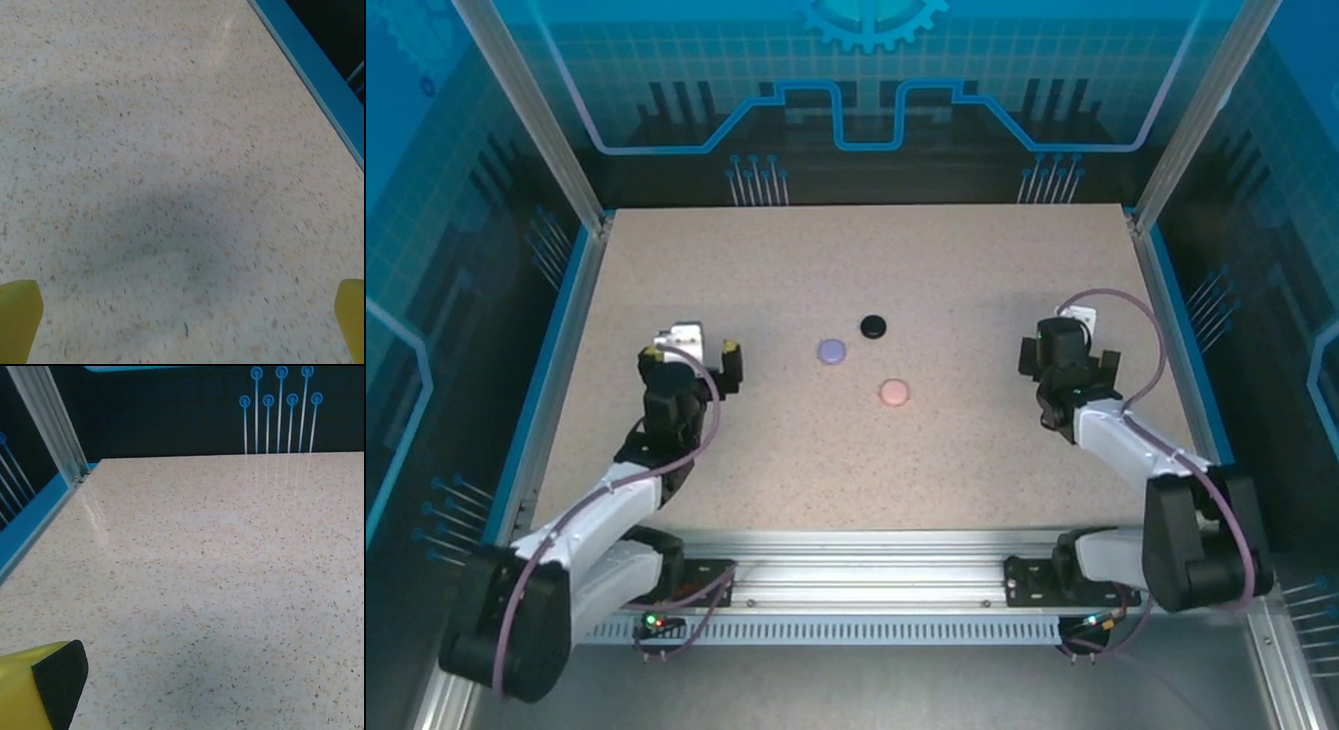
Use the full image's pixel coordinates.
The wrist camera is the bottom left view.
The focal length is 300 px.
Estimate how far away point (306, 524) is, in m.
0.37
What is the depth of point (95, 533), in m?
0.39
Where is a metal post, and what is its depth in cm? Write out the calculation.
Pixel: (53, 424)
Edges: (37, 427), (66, 413)
Size in the image = √((66 − 37)² + (427 − 413)²) = 32 px
Real size ≈ 5.4 cm
Distance = focal length × real size ÷ size in the image = 300 × 5.4 ÷ 32 = 50.6 cm
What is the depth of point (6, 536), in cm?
41.5
